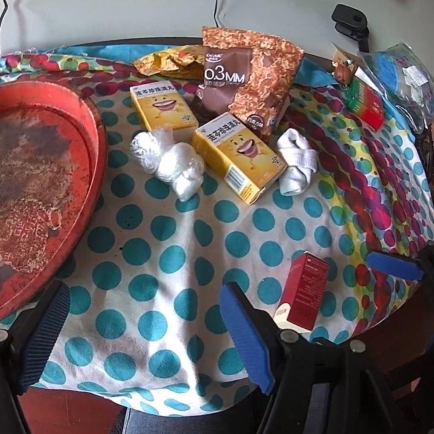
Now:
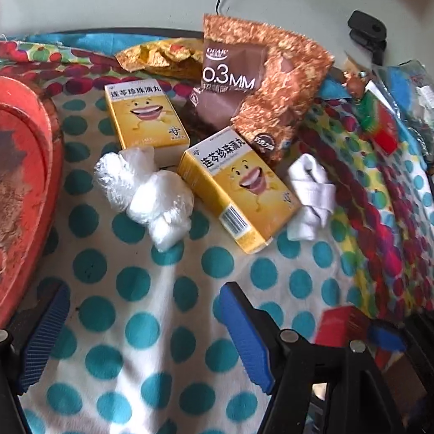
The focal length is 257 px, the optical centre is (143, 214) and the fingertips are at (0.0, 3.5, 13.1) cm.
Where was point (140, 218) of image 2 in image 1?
[166, 177]
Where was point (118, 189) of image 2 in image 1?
[148, 157]
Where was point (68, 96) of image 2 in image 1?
[99, 97]
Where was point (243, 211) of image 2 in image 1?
[241, 169]
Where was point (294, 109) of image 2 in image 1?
[275, 93]
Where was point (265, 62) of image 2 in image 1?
[251, 61]
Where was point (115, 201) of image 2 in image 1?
[147, 166]
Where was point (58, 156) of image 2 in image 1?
[103, 138]
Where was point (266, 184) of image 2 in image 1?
[258, 150]
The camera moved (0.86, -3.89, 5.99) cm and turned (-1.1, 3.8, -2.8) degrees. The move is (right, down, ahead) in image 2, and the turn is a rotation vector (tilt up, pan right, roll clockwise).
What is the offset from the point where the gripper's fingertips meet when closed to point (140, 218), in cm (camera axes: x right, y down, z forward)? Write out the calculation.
Match in image 1: (166, 177)
Lens distortion: small
Without the rotation = (166, 177) rotated by (1.1, -3.8, 2.8) degrees = (151, 173)
Disparity in y = 173 - 218 = -45 px
Pixels from centre = 173 - 214 = -41 px
Depth = (focal length * move down - pixels from centre * move ahead) / disparity = (257 * (-3.89) - (-41) * 5.99) / (-45) = (-999.73 - (-245.59)) / (-45) = -754.14 / (-45) = 16.8 cm
Right of the camera = (x - centre x) * depth / focal length = (140 - 143) * 16.8 / 257 = -0.2 cm
Down from the camera = (y - centre y) * depth / focal length = (218 - 214) * 16.8 / 257 = 0.3 cm
From the fingertips = (right, down, depth) - fingertips = (-0.2, 0.3, 16.8) - (0.0, 3.5, 13.1) = (-0.2, -3.2, 3.7) cm
Between the fingers? no
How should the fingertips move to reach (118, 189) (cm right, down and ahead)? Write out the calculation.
Match in image 1: (148, 157)
Lens distortion: small
Without the rotation = (148, 157) rotated by (1.1, -3.8, 2.8) degrees = (134, 152)
Disparity in y = 152 - 189 = -37 px
Pixels from centre = 152 - 214 = -62 px
Depth = (focal length * move down - pixels from centre * move ahead) / disparity = (257 * (-3.89) - (-62) * 5.99) / (-37) = (-999.73 - (-371.38)) / (-37) = -628.35 / (-37) = 17.0 cm
Right of the camera = (x - centre x) * depth / focal length = (118 - 143) * 17.0 / 257 = -1.7 cm
Down from the camera = (y - centre y) * depth / focal length = (189 - 214) * 17.0 / 257 = -1.7 cm
From the fingertips = (right, down, depth) - fingertips = (-1.7, -1.7, 17.0) - (0.0, 3.5, 13.1) = (-1.7, -5.2, 3.9) cm
Between the fingers? no
